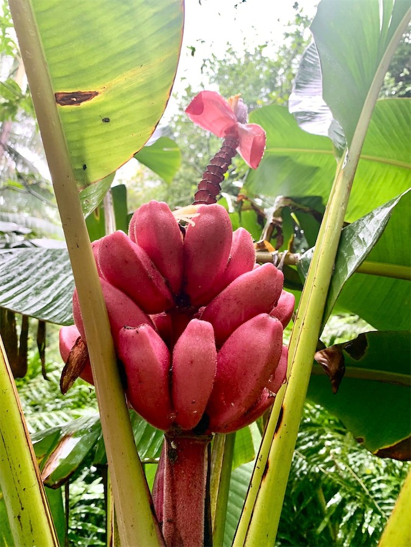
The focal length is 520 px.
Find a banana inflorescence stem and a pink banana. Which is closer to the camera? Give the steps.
Banana inflorescence stem: pixel (215, 172), depth ~ 39.5 cm
Pink banana: pixel (243, 369), depth ~ 31.5 cm
Comparison: 31.5 < 39.5
Closer: pink banana
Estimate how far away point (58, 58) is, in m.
0.353
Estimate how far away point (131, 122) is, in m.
0.379
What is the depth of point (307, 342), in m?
0.406
